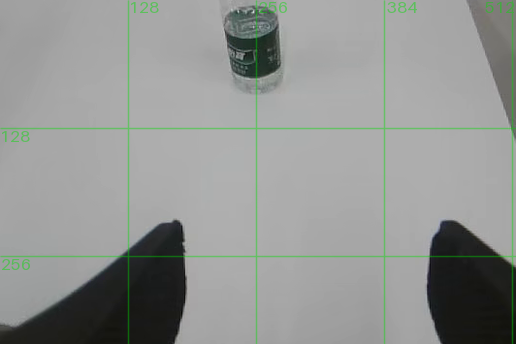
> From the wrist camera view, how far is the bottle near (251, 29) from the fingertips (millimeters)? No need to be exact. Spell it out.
three hundred eighty-six millimetres
